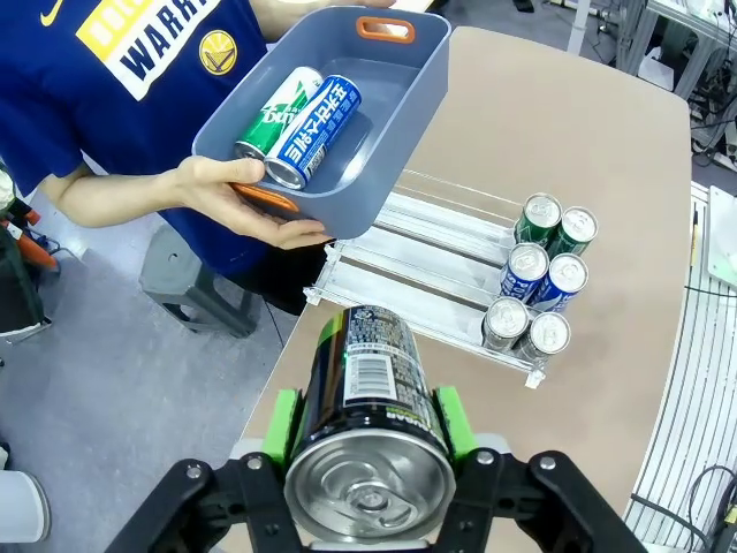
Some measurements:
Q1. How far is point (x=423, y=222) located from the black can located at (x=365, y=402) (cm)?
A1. 58.7 centimeters

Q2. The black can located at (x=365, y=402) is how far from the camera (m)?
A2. 0.113 meters

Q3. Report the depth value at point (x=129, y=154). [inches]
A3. 18.0 inches

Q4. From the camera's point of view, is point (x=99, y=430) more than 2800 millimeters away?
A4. no

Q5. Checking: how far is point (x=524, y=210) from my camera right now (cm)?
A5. 51.9 centimeters

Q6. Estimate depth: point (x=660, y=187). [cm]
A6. 64.6 centimeters

